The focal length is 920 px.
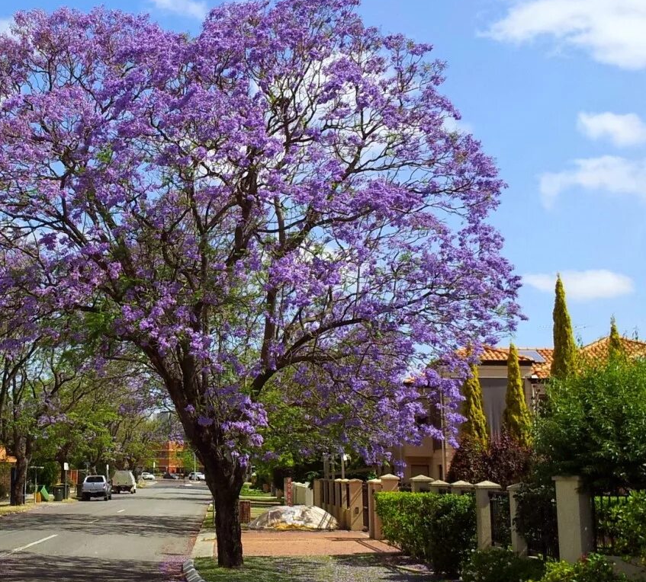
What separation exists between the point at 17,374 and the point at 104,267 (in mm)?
29572

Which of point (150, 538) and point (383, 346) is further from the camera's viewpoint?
point (150, 538)

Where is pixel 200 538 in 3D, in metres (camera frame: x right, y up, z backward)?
(-3.87, -7.84, -29.38)

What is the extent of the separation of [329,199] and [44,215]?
17.3 ft

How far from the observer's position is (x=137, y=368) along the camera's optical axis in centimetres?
2401

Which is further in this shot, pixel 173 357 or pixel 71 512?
pixel 71 512

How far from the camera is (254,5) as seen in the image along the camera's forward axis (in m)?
17.2

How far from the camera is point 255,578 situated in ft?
58.0

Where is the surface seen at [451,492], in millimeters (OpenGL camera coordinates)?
(2844, -4449, -20479)

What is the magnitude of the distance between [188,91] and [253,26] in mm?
2360

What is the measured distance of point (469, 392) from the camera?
3602 cm

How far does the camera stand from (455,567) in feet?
59.0

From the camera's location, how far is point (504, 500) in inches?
643

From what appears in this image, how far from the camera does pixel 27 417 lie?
139 feet

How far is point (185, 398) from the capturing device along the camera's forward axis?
18778 mm

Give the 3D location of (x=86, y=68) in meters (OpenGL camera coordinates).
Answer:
(-4.67, 4.41, -18.09)

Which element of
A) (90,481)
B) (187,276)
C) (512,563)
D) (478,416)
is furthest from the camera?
(90,481)

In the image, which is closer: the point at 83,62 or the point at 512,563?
the point at 512,563

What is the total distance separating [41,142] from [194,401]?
5.84 meters

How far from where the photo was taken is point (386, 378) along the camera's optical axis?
18.3 m

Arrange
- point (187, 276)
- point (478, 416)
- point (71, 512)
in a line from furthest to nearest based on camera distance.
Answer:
point (71, 512) → point (478, 416) → point (187, 276)

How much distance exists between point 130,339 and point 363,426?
5452 mm

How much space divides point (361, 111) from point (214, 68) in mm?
2899
